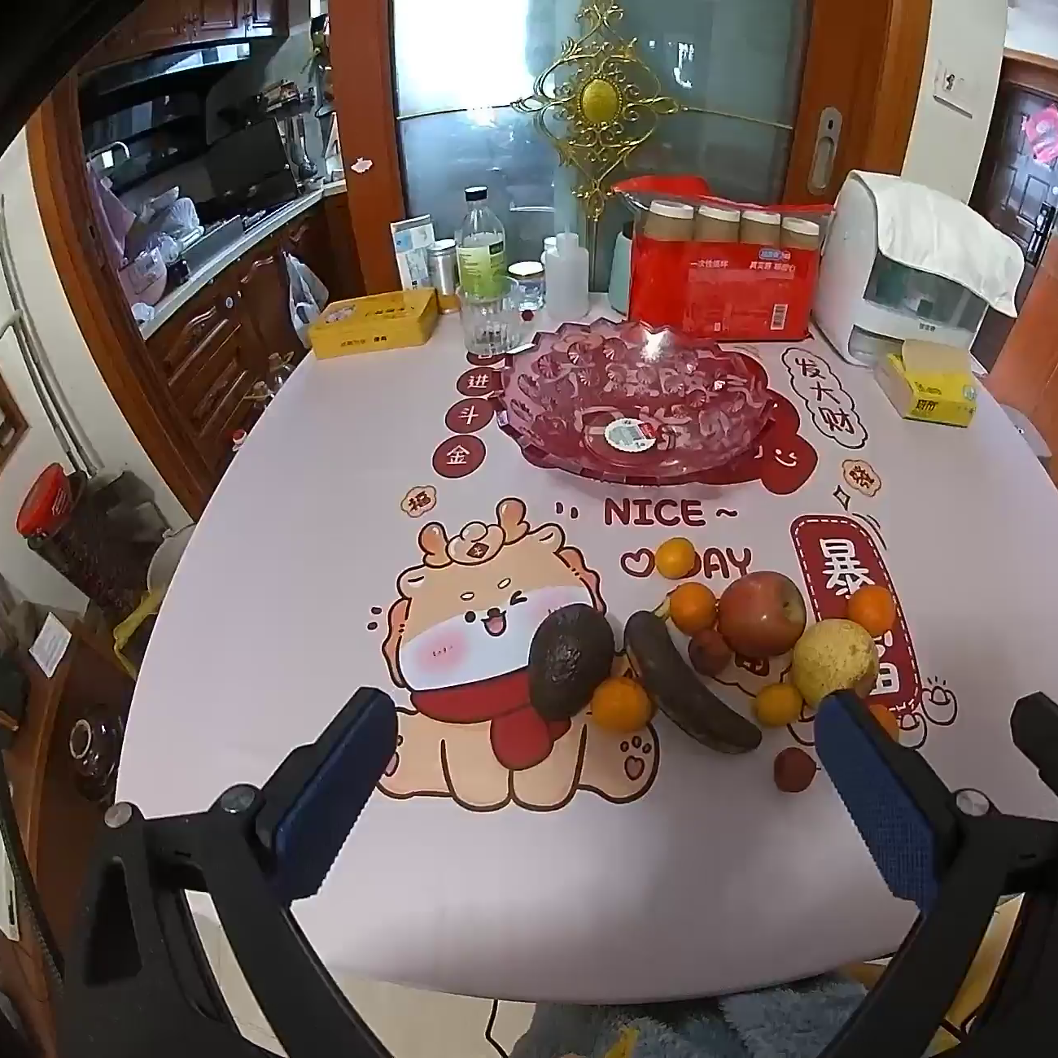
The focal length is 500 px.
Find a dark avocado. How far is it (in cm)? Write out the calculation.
Position in the image: (570, 664)
Edges: (571, 604), (571, 718)
Span in pixels = 718 - 604 = 114 px
Real span ≈ 7.7 cm
Depth = focal length · real span / span in pixels = 500 · 7.7 / 114 = 33.8 cm
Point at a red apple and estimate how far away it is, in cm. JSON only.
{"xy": [761, 611], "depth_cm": 34.1}
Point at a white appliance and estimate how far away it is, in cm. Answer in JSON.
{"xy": [913, 269], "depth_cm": 50.4}
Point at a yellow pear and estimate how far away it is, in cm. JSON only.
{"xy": [834, 662], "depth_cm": 30.0}
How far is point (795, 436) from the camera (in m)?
0.534
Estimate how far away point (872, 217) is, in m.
0.459
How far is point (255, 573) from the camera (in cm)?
39.6
